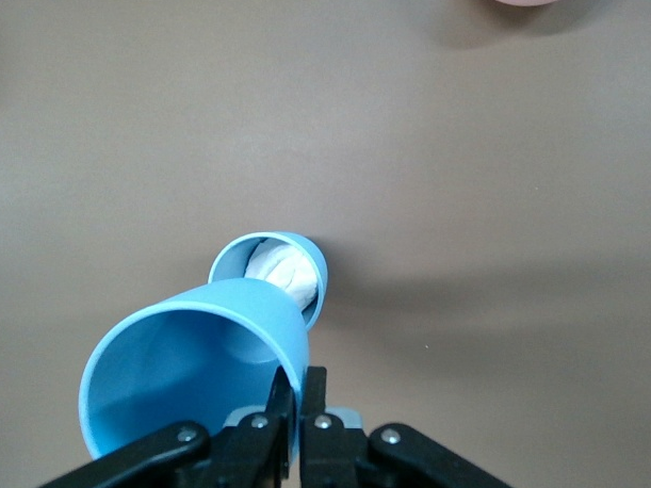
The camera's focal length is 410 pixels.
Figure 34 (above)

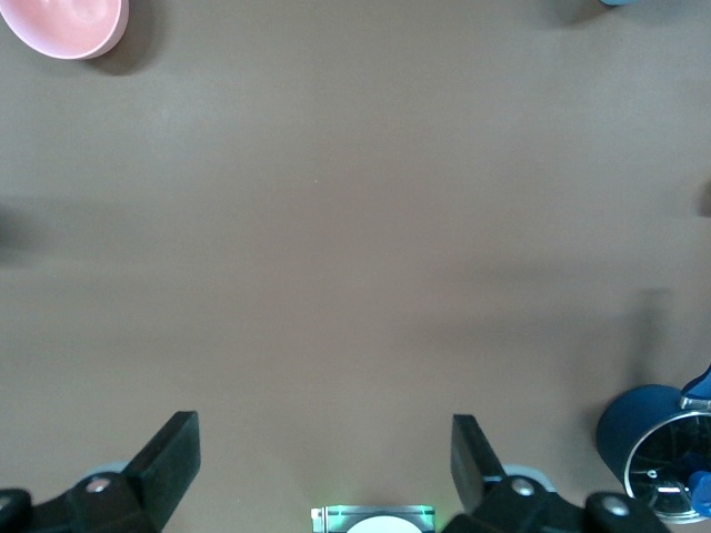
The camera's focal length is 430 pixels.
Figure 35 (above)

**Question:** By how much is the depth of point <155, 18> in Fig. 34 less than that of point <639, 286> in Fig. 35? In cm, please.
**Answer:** 21.9cm

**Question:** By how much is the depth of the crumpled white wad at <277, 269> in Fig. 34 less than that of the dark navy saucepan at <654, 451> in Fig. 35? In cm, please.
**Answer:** 24.1cm

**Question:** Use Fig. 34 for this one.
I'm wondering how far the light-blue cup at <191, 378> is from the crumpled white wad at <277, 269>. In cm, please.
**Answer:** 14.4cm

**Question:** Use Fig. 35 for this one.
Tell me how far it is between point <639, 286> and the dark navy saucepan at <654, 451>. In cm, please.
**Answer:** 22.2cm

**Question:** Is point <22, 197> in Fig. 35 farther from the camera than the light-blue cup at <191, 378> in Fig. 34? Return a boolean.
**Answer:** true

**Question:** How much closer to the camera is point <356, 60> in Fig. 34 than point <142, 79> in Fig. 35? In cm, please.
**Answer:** 17.4cm

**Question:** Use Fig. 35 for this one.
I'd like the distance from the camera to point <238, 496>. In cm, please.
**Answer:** 67.9cm

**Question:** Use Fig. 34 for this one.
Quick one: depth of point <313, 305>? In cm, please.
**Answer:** 31.7cm

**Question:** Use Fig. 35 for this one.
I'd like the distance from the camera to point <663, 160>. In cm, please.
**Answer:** 55.2cm

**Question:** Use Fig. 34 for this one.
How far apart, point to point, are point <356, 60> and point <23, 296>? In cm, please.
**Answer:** 40.1cm

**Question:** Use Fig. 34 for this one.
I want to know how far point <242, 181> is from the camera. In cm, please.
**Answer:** 37.9cm

